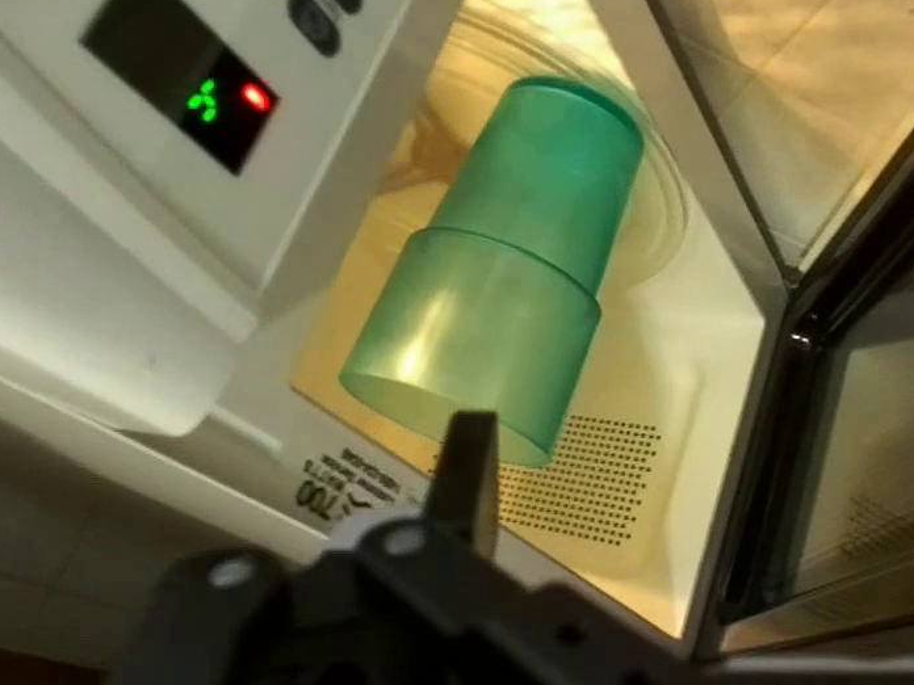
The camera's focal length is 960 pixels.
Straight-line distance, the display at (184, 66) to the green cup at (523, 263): 18.1 cm.
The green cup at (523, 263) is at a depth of 34.5 cm.
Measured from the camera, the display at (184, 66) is 17.3 cm away.
